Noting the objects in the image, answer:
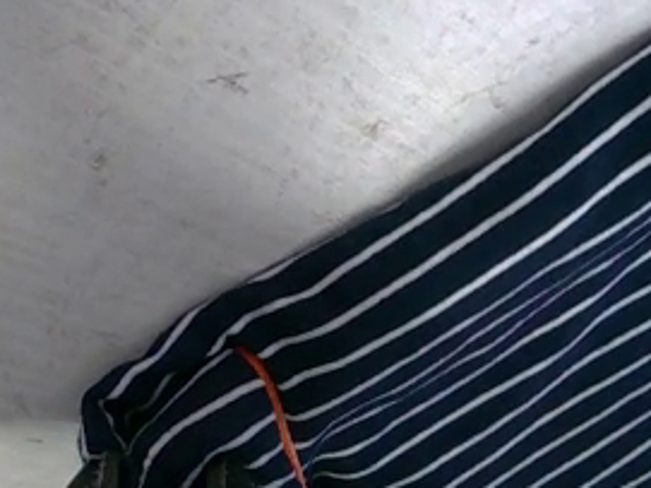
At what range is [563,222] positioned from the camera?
0.150 meters

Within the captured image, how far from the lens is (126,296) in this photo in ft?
0.464

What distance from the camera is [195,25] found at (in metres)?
0.119

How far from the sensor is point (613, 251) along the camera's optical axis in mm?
159

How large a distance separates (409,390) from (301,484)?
0.080ft

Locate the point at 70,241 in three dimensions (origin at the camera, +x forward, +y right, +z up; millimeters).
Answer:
(131, -36, 0)

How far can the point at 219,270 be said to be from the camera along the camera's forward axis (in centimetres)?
14.6

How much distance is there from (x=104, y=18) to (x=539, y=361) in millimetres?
97

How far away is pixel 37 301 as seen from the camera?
0.135 metres

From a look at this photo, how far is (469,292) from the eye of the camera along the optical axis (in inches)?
5.98

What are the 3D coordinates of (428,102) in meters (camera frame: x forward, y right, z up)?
(0.141, 0.014, 0.020)

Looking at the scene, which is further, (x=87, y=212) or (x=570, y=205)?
(x=570, y=205)

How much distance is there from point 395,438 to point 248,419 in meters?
0.033

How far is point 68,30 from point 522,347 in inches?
3.70

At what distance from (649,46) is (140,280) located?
8.2 centimetres

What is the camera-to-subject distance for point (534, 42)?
142 mm

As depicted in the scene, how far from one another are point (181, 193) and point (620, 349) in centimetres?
8.8

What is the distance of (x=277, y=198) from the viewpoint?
0.464ft

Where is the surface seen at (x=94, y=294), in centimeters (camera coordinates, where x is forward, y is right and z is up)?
(13.8, -3.4, -0.7)
